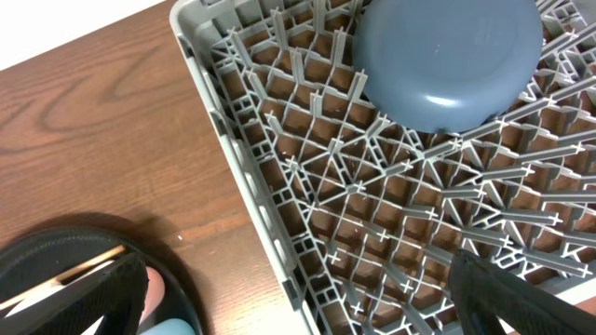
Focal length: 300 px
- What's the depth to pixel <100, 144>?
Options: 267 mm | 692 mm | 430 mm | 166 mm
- 430 mm
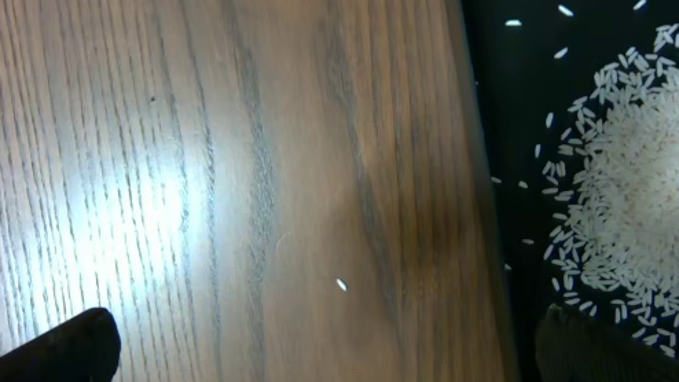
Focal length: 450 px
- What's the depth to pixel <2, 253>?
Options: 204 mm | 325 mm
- 204 mm
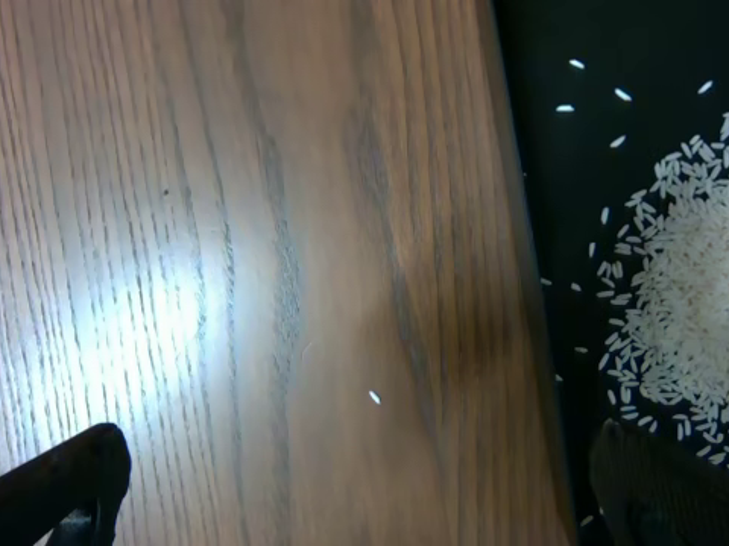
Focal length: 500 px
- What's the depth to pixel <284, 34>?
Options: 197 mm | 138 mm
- 197 mm
